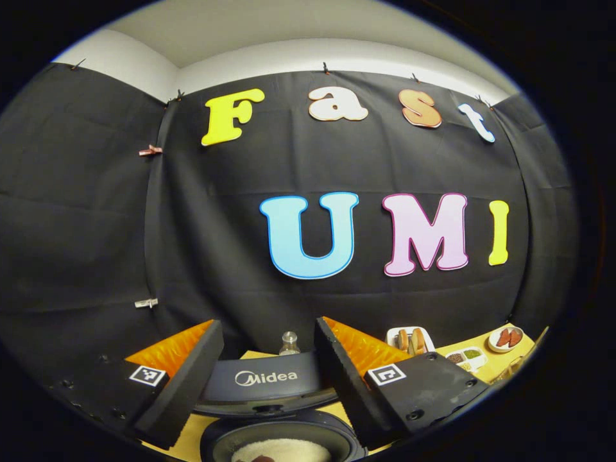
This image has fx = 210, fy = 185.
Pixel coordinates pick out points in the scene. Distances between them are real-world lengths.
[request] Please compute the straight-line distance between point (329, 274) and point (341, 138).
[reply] 0.551 m
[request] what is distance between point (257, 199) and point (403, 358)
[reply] 0.688 m
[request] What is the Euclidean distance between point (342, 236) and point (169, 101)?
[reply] 1.252 m
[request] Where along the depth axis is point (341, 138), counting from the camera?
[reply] 0.689 m
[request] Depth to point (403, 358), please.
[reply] 0.084 m
